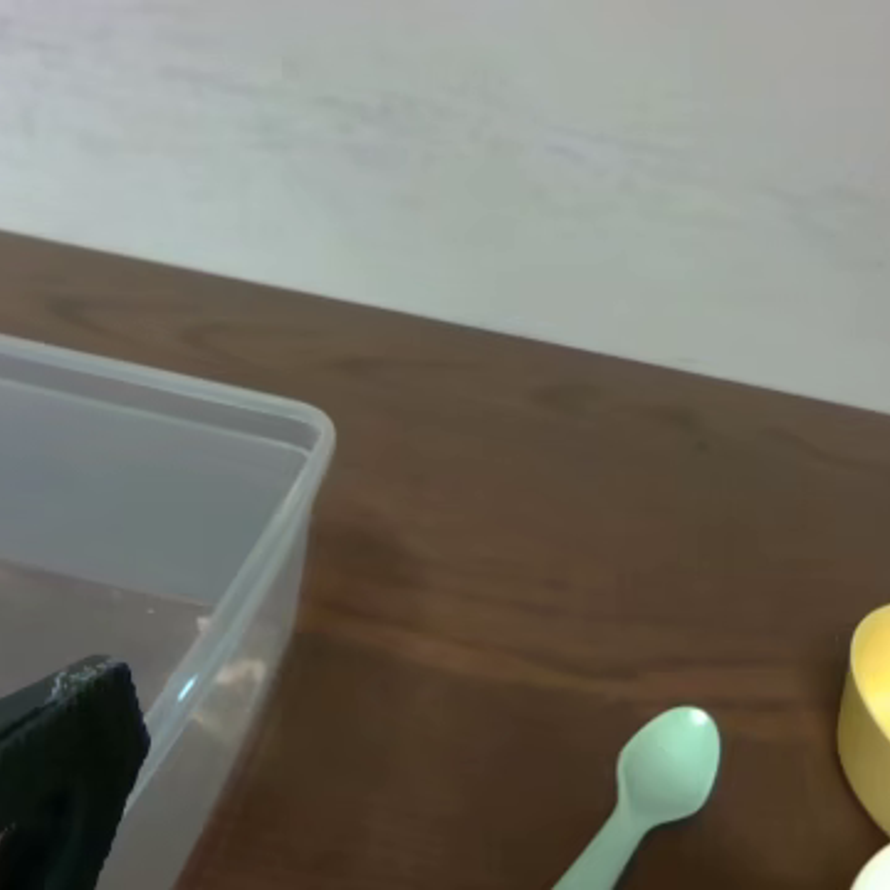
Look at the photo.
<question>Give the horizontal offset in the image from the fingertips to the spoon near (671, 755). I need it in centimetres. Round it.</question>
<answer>6 centimetres right</answer>
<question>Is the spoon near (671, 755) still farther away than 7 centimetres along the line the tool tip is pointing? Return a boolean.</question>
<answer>True</answer>
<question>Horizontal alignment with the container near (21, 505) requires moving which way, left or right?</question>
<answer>Left</answer>
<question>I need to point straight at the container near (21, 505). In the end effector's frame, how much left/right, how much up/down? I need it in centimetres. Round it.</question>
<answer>20 centimetres left and 9 centimetres down</answer>
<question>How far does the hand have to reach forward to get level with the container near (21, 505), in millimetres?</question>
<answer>About 209 millimetres</answer>
